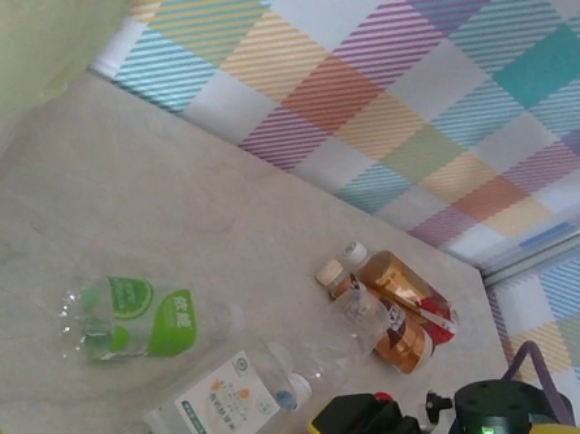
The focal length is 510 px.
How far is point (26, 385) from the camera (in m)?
0.36
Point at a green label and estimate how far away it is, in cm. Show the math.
Location: (174, 329)
Edges: (172, 292), (172, 355)
Size in the image = 355 - 292 = 63 px
Physical size: about 5.0 cm
Depth = focal length * physical size / size in the image = 510 * 5.0 / 63 = 40.5 cm
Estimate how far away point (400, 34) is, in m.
0.54
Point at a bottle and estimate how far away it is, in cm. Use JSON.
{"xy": [116, 317], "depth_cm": 37.1}
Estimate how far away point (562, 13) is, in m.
0.53
